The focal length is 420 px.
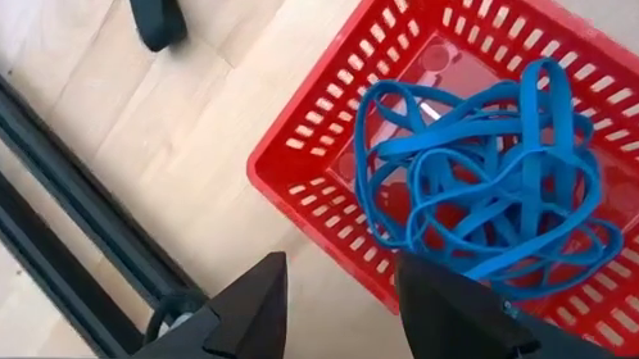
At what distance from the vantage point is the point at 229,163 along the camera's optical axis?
237 millimetres

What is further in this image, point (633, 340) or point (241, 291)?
point (633, 340)

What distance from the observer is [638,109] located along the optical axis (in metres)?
0.148

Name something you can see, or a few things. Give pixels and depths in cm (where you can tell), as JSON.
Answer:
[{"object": "black band", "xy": [157, 7]}, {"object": "red basket", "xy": [438, 59], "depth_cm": 20.1}]

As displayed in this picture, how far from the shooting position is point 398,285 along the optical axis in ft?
0.333

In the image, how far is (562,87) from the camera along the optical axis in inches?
6.16

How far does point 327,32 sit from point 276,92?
0.041 metres

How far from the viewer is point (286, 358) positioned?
0.762 ft

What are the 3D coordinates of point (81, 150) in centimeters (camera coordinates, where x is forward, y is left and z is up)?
(26.8, 15.8, 1.9)

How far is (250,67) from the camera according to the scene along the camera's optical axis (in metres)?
0.231

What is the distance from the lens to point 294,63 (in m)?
0.224

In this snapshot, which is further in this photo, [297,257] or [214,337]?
[297,257]

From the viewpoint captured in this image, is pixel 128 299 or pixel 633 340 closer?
pixel 633 340

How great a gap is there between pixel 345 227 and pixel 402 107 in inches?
2.58

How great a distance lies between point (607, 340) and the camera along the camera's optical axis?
15.1cm

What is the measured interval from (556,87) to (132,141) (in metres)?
0.226

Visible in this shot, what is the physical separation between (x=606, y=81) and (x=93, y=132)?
272mm

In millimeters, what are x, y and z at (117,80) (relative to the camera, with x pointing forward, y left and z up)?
(257, 127, 62)
